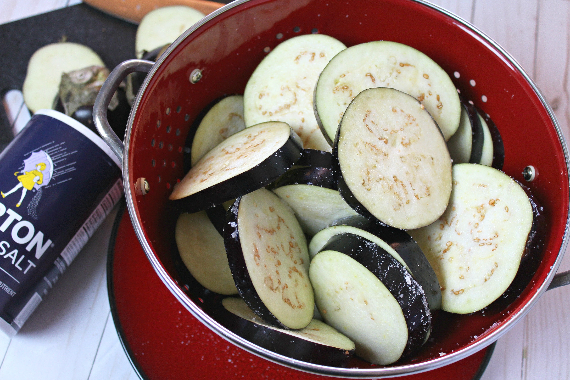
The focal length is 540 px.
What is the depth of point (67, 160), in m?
0.414
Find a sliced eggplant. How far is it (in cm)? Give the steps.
Location: (478, 237)
Edges: (458, 313), (496, 169)
Size in pixels = sqrt((496 - 458)^2 + (313 - 169)^2) = 149 px
Actual size ≈ 10.1 cm
Depth = focal length * actual size / size in pixels = 540 * 10.1 / 149 = 36.6 cm
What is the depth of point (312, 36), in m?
0.413
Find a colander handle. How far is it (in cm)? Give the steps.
Location: (107, 97)
Edges: (103, 139), (129, 59)
Size in pixels = sqrt((129 - 103)^2 + (139 - 59)^2) = 84 px
Actual size ≈ 5.5 cm
Depth = focal length * actual size / size in pixels = 540 * 5.5 / 84 = 35.4 cm
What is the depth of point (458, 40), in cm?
39.5
